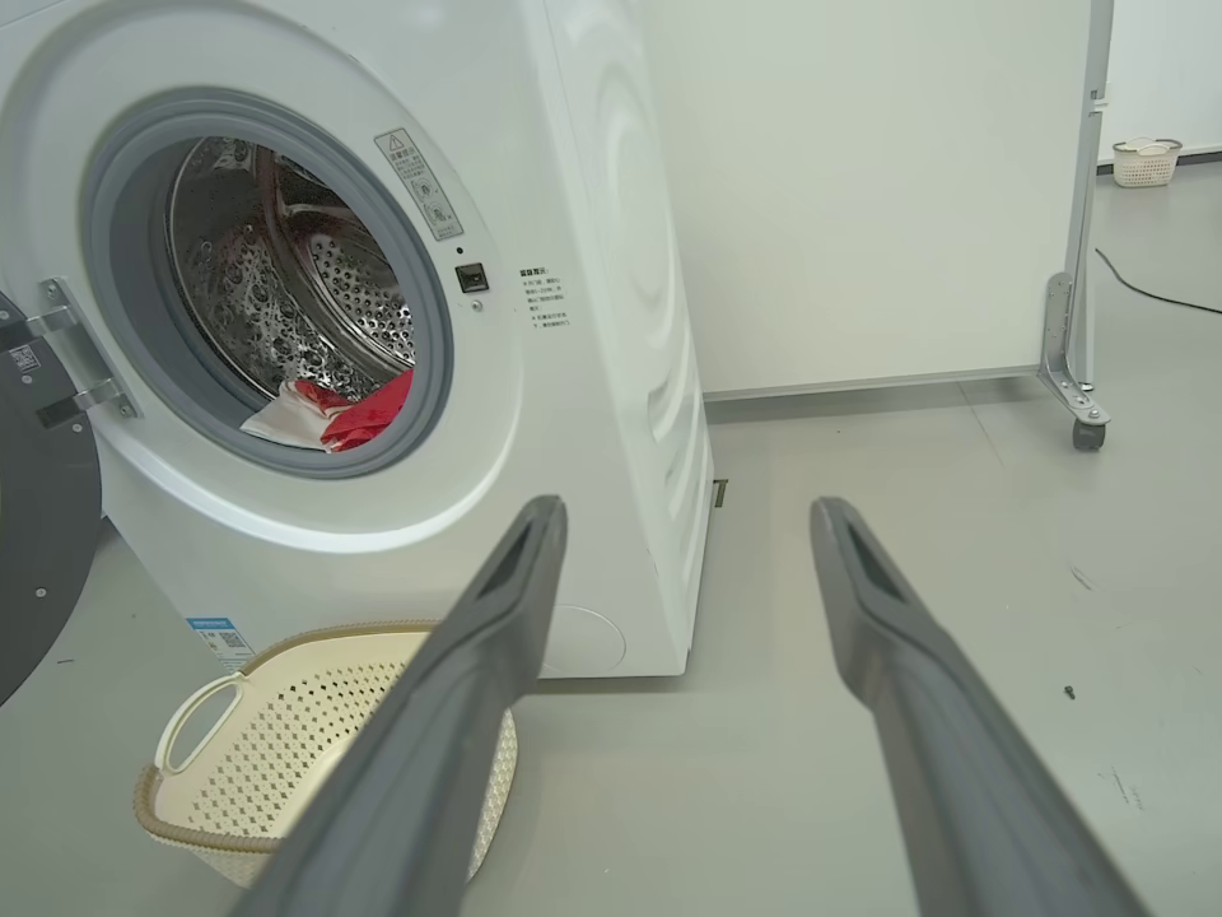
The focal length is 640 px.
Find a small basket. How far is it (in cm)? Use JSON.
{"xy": [219, 804], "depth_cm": 57.0}
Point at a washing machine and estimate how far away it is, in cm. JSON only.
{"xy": [208, 201], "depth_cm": 63.8}
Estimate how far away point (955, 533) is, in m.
0.870
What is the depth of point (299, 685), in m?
0.674
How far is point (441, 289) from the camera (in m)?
0.504
